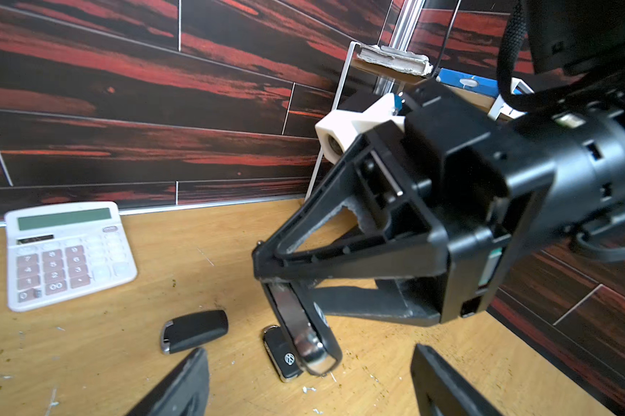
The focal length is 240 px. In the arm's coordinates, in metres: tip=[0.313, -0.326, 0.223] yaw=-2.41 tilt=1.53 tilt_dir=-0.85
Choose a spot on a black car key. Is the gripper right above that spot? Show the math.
Black car key: at (302, 327)
Spot straight below the gripper: (306, 360)
Offset right in the picture: about -0.003 m
Offset up in the picture: about 0.010 m
Picture right, in the arm's axes = (cos(yaw), sin(yaw)) = (cos(-2.41), sin(-2.41)) = (-0.744, -0.668)
Picture up, in the arm's axes = (-sin(yaw), cos(yaw)) = (0.668, -0.744)
Move = offset right * picture right + offset up * picture up = -0.003 * (-0.744, -0.668) + 0.010 * (0.668, -0.744) = (0.009, -0.005) m
New position = tip + move = (0.313, -0.326) + (0.009, -0.005) = (0.322, -0.331) m
Length of the move = sqrt(0.009^2 + (-0.005)^2) = 0.010 m
Lined up (within 0.02 m)? 0.010 < 0.02, so yes
